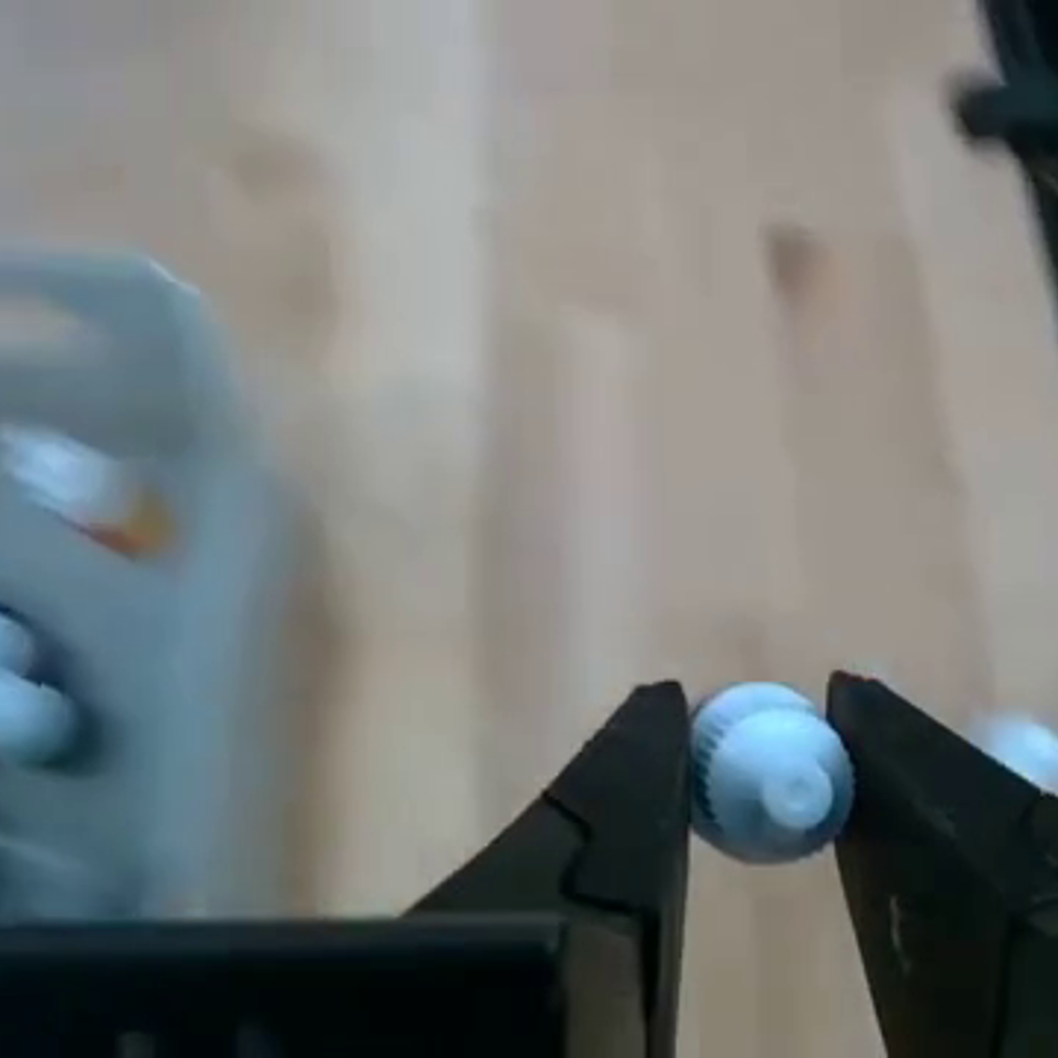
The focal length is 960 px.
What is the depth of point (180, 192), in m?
0.306
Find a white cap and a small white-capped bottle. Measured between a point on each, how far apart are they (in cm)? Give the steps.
White cap: at (774, 768), depth ~ 8.7 cm
Small white-capped bottle: at (86, 486), depth ~ 23.6 cm
Offset in the image plane ~ 15.7 cm
Depth offset = 23.6 - 8.7 = 14.9 cm
Straight-line distance = sqrt(offset in the image plane**2 + depth offset**2) = sqrt(15.7**2 + 14.9**2) = 21.6 cm
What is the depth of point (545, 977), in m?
0.036
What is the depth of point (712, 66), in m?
0.344
